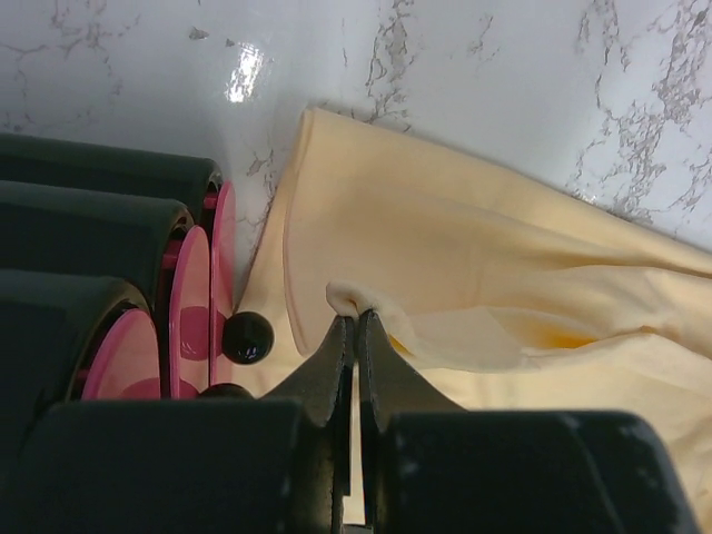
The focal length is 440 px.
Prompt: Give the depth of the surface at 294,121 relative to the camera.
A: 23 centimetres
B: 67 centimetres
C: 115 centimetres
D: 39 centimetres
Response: A: 23 centimetres

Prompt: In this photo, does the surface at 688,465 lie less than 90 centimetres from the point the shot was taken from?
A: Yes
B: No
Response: A: Yes

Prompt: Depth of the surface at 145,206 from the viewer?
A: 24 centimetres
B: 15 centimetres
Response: B: 15 centimetres

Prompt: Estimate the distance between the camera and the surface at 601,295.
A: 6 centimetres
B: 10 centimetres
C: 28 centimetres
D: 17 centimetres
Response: C: 28 centimetres

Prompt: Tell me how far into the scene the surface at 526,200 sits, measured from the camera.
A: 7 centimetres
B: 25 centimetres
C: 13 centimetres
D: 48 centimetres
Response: B: 25 centimetres

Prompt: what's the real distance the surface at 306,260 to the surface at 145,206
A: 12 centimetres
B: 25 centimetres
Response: A: 12 centimetres

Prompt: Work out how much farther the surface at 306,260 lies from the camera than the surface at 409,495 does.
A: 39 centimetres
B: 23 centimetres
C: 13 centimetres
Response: B: 23 centimetres

